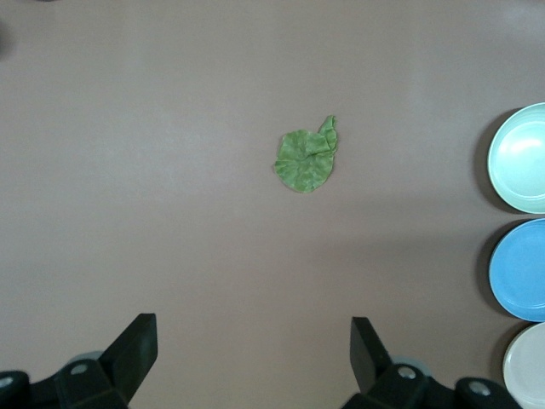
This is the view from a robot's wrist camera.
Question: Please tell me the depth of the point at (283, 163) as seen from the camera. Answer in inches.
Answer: 24.2

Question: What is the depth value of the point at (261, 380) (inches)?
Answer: 25.5

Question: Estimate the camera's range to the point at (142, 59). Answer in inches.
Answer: 23.7

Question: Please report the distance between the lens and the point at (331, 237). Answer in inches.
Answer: 24.6

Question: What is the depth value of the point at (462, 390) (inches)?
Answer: 3.7

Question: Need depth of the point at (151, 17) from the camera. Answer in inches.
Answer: 23.4

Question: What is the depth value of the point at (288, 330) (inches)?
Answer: 25.1

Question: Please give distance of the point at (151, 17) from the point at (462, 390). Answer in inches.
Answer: 27.5

